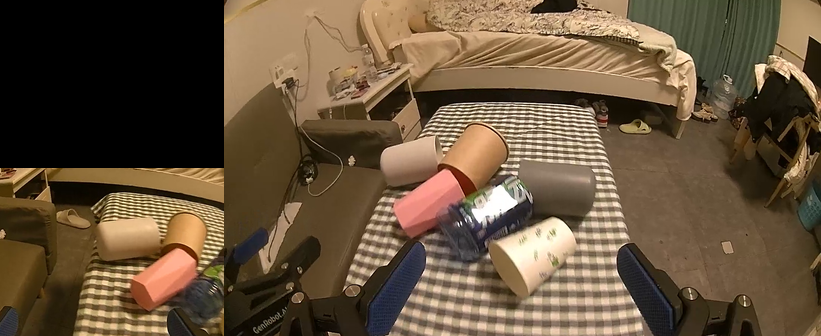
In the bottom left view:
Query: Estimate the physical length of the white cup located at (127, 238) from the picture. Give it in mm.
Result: 108mm
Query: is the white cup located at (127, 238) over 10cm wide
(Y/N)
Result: N
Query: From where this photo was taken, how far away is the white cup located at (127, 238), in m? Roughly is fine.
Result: 0.30m
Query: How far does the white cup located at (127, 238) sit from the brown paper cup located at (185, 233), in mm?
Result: 100mm
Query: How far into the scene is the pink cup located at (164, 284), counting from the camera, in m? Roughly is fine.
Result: 0.24m
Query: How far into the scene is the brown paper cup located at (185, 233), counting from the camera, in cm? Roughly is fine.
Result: 28cm
